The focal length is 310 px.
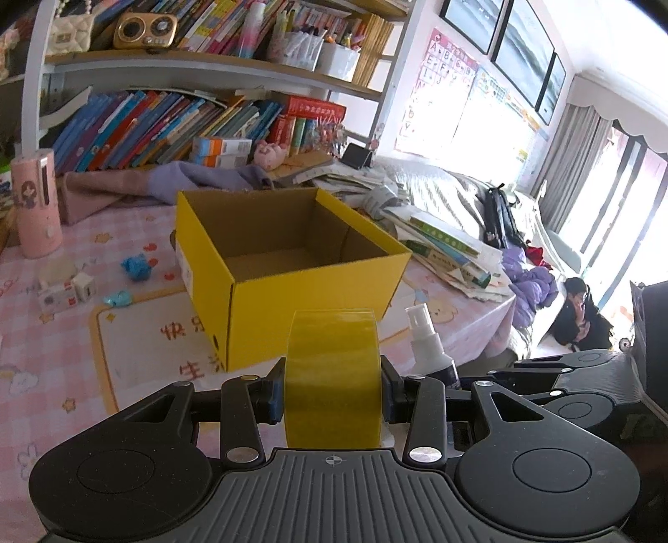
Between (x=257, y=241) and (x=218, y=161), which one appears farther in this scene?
(x=218, y=161)

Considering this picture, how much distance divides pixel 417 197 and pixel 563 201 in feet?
9.143

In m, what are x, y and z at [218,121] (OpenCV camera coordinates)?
(-0.295, -0.417, 0.662)

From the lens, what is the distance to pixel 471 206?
1.618 metres

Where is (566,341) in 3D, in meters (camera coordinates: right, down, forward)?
(1.958, 0.448, 2.090)

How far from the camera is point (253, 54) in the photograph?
24.37 inches

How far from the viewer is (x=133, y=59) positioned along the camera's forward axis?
0.445 m

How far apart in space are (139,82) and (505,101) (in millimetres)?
2202

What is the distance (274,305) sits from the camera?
0.286 m

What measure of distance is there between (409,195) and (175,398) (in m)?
1.292

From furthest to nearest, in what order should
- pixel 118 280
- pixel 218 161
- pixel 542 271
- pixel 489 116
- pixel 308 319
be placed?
pixel 489 116 > pixel 542 271 > pixel 218 161 > pixel 118 280 > pixel 308 319

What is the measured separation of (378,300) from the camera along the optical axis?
0.410 m

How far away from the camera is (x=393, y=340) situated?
1.407 ft

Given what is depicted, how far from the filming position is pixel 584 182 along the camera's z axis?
2.536 m

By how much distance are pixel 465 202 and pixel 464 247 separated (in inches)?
43.21

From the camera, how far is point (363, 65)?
77.0cm

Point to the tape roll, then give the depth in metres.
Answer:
[333, 378], 0.115 metres
